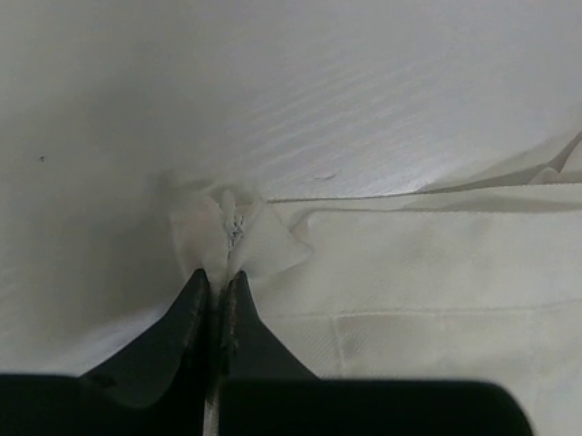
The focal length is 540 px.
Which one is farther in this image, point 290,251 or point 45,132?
point 290,251

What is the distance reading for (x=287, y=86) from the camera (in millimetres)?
146

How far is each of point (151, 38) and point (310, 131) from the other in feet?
0.166

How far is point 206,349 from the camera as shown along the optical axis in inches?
3.57

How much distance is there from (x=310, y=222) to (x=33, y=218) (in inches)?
2.97

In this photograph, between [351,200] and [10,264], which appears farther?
[351,200]

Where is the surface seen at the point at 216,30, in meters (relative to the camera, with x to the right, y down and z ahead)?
(-0.019, -0.047, 0.134)

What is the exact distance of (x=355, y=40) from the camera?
15.2 cm

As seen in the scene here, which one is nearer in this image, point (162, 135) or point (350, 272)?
point (162, 135)

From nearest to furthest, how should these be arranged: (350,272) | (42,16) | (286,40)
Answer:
(42,16), (286,40), (350,272)

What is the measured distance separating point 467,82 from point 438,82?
1.1 centimetres

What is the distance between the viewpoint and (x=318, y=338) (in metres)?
0.167

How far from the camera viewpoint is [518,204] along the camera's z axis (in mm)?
188

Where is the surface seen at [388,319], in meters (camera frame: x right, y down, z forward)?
(0.031, 0.033, 0.176)

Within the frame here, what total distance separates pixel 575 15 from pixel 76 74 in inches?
6.32

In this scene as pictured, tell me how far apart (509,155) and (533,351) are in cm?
7.6

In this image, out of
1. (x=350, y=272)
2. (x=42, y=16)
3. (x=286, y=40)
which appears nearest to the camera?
(x=42, y=16)

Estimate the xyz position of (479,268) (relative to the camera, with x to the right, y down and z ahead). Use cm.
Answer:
(6.3, 1.7, 18.7)

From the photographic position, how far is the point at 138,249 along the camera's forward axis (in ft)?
0.458

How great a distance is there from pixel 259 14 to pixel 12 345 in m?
0.107

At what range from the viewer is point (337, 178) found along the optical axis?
16.1cm

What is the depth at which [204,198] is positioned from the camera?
14.4 centimetres

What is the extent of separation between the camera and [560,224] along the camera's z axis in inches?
7.78
